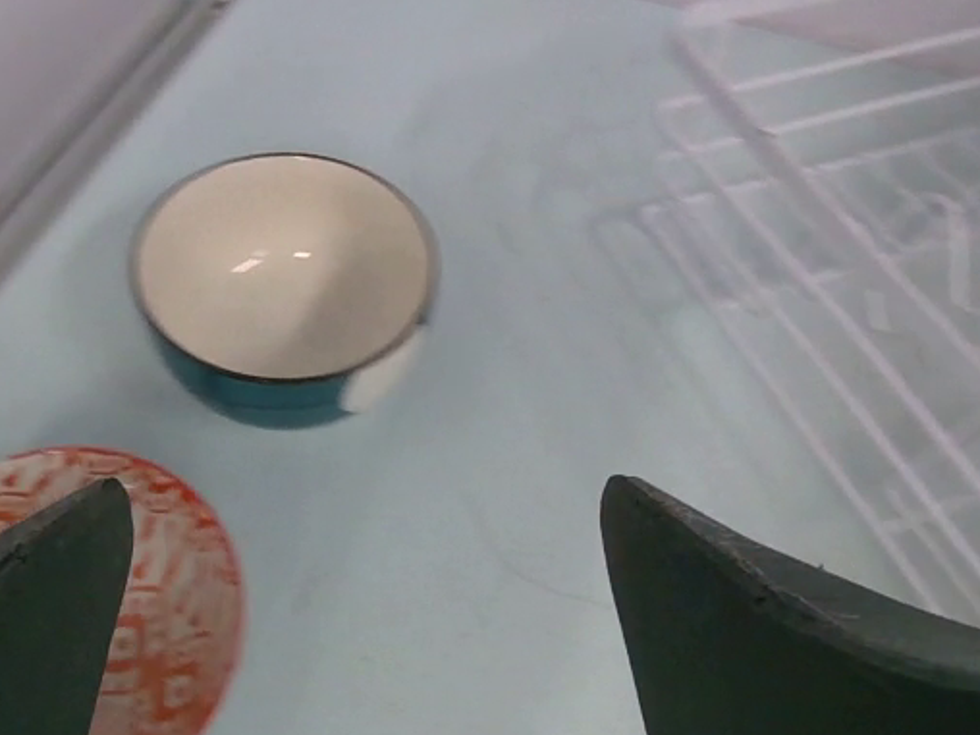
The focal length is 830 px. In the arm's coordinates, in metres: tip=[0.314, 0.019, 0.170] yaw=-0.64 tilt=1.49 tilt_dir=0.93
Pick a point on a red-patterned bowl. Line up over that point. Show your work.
Red-patterned bowl: at (174, 653)
Going straight down, the gripper lands at: (345, 722)
Gap right in the picture ≈ -0.057 m
Gap up in the picture ≈ 0.018 m
Picture right, in the arm's axes = (cos(yaw), sin(yaw)) = (cos(-0.64), sin(-0.64)) = (0.802, -0.597)
Picture up, in the arm's axes = (-sin(yaw), cos(yaw)) = (0.597, 0.802)
Move = gap right × picture right + gap up × picture up = -0.057 × (0.802, -0.597) + 0.018 × (0.597, 0.802) = (-0.035, 0.048) m
Goal = tip + move = (0.314, 0.019) + (-0.035, 0.048) = (0.279, 0.067) m
Distance to move = √((-0.035)² + 0.048²) = 0.059 m
Lined up already (within 0.02 m)? 0.059 ≥ 0.02, so no
